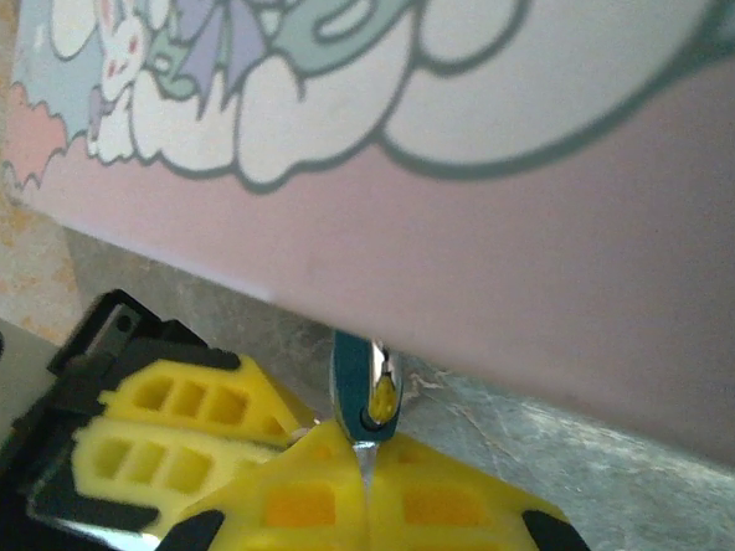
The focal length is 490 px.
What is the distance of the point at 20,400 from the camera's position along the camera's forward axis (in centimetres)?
14.4

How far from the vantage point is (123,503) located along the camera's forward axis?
0.370 ft

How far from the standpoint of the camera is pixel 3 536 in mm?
124

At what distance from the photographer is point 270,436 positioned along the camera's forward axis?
11.9 centimetres

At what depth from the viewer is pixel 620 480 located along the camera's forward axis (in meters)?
0.14

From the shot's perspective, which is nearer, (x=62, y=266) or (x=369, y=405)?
(x=369, y=405)

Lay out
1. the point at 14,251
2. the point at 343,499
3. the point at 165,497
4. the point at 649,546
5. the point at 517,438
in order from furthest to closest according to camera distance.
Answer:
the point at 14,251
the point at 517,438
the point at 649,546
the point at 165,497
the point at 343,499

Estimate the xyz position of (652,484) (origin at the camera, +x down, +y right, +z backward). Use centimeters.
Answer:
(5.6, 7.7, -12.9)

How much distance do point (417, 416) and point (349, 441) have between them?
0.353ft

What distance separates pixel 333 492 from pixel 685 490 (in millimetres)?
105

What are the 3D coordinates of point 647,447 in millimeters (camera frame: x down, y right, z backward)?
(46, 74, -127)

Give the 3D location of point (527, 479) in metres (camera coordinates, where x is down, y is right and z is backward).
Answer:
(0.066, 0.052, -0.157)

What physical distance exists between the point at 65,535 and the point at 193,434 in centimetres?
5.3

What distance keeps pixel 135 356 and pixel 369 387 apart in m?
0.09

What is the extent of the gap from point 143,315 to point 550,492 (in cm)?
15.4

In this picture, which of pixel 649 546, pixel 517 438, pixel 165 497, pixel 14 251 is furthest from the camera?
pixel 14 251

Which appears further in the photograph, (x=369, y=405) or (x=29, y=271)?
(x=29, y=271)

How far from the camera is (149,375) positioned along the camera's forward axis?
13.7cm

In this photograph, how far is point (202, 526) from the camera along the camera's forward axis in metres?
0.06

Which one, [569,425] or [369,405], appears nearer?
[369,405]

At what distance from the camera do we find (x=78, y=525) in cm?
11.1

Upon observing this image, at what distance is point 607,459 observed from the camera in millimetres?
136

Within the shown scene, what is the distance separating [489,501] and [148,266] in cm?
33.1
